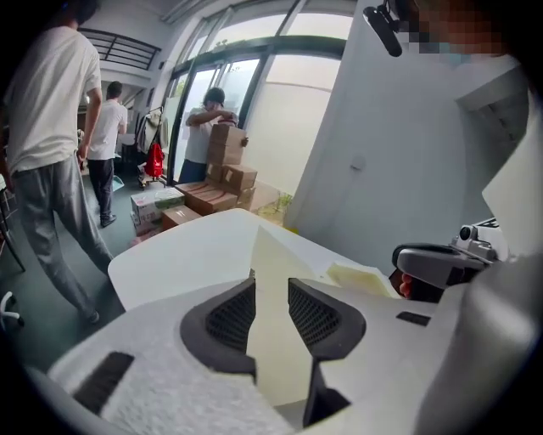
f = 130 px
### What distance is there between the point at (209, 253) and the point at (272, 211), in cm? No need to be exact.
128

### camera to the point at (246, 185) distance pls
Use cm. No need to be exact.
119

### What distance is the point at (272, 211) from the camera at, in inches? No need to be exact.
62

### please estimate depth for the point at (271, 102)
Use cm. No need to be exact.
120

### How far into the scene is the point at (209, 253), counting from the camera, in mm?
335

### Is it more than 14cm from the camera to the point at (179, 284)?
yes

